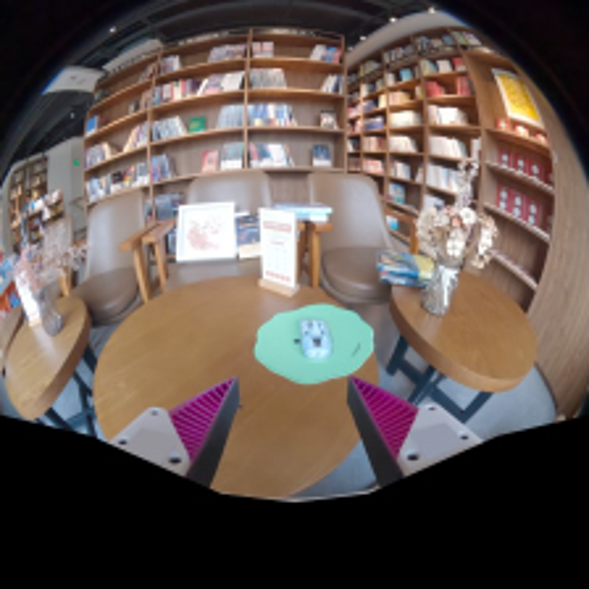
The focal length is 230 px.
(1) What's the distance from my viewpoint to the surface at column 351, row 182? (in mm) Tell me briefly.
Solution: Looks like 1176 mm.
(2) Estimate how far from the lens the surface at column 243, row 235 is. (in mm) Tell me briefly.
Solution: Estimated at 1058 mm.
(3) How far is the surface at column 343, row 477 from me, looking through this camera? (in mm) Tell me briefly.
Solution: Close to 610 mm.
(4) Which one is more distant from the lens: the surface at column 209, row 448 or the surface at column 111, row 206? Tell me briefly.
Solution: Farther: the surface at column 111, row 206
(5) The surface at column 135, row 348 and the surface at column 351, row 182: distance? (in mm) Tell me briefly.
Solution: The distance is about 1268 mm.
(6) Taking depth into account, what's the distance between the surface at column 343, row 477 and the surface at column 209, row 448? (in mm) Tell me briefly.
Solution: My estimate is 822 mm.
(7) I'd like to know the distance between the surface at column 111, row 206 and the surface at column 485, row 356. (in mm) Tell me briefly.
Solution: Estimated: 1726 mm.
